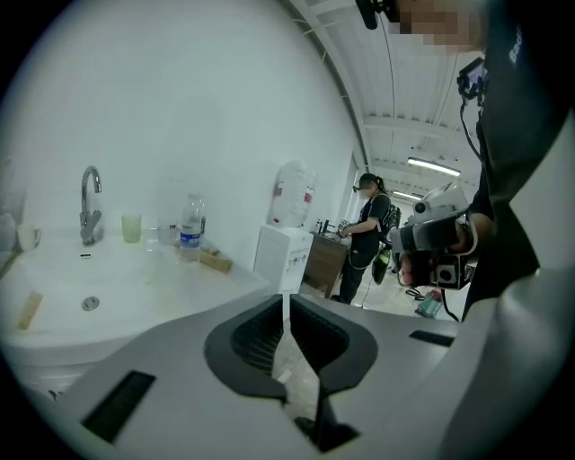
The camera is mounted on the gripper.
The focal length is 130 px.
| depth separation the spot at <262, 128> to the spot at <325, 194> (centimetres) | 101 |
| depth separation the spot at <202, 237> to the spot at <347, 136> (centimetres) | 134 |
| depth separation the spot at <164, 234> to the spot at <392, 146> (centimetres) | 192 |
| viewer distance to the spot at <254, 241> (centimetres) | 97 |
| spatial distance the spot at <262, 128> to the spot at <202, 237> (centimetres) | 73 |
